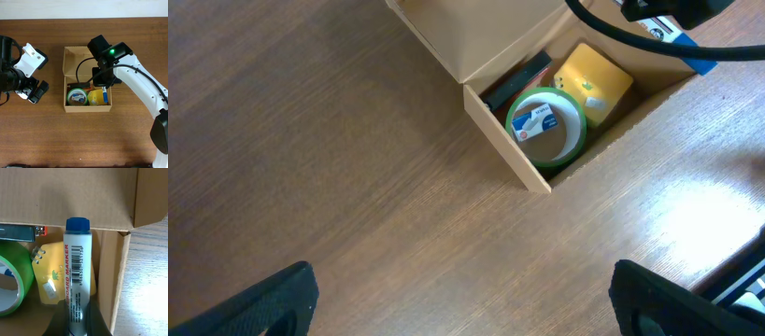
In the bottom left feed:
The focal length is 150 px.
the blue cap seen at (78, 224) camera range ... 0.073 metres
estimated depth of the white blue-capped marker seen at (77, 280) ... 0.079 metres
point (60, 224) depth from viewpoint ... 0.105 metres
